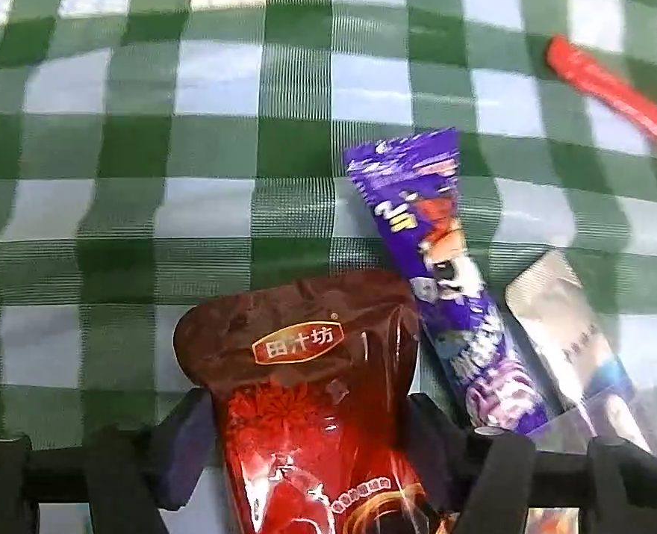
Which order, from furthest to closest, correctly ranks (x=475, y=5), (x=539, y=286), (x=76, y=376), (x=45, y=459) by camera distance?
(x=475, y=5) → (x=539, y=286) → (x=76, y=376) → (x=45, y=459)

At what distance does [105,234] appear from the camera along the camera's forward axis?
0.198 m

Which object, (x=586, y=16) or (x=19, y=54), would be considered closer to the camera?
(x=19, y=54)

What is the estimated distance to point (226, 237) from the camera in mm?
203

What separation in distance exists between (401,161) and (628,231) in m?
0.110

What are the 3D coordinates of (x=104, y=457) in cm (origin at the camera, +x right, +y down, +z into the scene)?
(-3.8, 3.3, 8.6)

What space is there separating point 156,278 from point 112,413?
5.3cm

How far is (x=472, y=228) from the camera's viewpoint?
0.699 feet

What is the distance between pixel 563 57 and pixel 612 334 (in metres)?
0.129

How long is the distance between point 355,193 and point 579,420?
0.422 ft

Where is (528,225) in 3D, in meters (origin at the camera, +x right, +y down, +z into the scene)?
(0.082, -0.017, 0.216)

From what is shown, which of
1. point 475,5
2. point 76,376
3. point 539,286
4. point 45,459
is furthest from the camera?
point 475,5

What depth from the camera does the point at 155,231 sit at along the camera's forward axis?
0.657ft

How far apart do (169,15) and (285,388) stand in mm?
172

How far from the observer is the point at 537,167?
22.5 cm

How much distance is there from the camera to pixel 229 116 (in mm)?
214

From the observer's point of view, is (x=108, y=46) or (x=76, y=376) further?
(x=108, y=46)

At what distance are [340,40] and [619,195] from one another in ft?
0.467

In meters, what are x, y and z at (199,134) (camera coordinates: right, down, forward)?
(-0.051, -0.052, 0.210)

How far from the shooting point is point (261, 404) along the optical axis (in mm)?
143

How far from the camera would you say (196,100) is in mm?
213

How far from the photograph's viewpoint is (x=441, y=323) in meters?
0.193

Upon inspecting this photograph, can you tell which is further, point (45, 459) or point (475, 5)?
point (475, 5)
